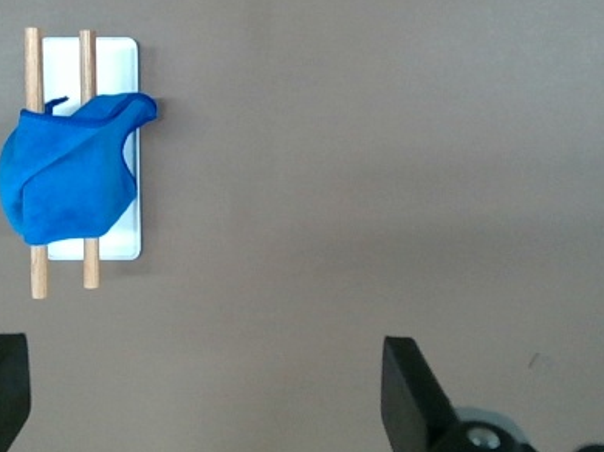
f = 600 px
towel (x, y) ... [67, 180]
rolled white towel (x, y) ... Not in view
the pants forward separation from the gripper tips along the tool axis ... Not found
